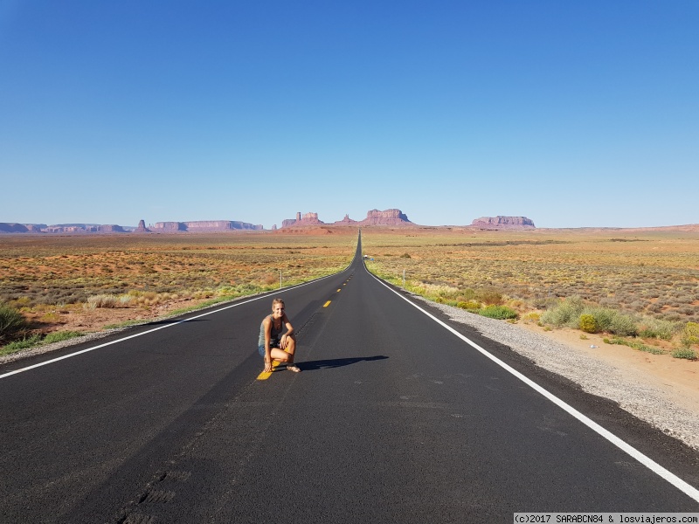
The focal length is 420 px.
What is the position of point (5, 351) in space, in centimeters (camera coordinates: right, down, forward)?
(-687, 179, 845)

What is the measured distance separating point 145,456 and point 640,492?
4144 mm

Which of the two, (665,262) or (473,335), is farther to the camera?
(665,262)

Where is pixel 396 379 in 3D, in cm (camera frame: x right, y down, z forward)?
(72, 181, 651)

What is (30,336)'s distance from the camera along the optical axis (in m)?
11.1

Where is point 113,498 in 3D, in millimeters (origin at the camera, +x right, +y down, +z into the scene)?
(-1763, 1763, 3154)

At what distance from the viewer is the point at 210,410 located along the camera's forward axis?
16.4 ft

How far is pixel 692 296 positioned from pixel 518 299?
36.6 ft

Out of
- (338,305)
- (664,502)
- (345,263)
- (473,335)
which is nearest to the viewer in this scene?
(664,502)

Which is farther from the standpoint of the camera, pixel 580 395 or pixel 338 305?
pixel 338 305

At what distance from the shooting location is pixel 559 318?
1380 centimetres

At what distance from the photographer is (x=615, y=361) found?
882 centimetres

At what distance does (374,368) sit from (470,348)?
9.29ft

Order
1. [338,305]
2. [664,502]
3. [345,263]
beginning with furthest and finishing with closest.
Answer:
[345,263]
[338,305]
[664,502]

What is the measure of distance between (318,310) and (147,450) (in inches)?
450

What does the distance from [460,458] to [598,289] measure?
1204 inches

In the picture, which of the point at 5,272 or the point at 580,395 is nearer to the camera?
the point at 580,395

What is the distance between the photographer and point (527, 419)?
489 centimetres

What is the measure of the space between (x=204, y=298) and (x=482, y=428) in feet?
66.4

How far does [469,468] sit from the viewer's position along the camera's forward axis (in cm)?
369

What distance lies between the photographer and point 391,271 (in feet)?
165

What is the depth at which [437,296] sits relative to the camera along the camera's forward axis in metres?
21.9

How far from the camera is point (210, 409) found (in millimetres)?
5066
